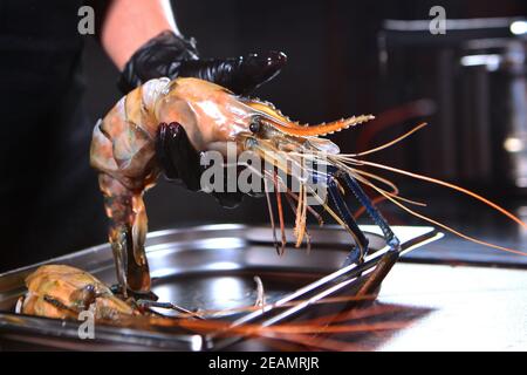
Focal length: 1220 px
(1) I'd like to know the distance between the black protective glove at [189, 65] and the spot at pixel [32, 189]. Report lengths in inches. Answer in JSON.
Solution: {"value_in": 6.9}
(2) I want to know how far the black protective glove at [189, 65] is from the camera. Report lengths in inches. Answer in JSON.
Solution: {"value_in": 33.3}
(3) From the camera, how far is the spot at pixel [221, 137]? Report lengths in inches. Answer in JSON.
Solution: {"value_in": 28.5}
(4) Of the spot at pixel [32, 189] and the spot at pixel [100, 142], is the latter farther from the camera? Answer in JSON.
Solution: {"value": false}
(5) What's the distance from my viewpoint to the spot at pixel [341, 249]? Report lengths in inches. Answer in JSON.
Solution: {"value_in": 33.1}
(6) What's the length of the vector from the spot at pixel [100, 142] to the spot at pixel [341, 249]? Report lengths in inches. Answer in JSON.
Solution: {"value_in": 7.1}
